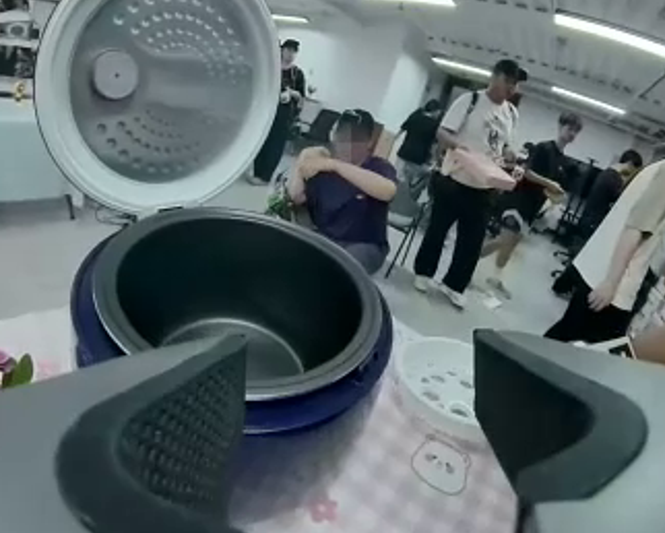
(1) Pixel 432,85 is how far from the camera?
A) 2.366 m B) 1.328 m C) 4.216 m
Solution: C)
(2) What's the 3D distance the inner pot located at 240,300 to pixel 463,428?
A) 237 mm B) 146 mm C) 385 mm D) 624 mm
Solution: C)
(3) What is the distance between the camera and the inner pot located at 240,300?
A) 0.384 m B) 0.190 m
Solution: A)
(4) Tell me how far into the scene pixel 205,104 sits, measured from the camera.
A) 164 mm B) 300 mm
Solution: B)
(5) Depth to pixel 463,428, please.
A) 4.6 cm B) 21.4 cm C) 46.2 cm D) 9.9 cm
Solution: C)
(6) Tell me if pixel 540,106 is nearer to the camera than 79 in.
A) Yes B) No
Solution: B)
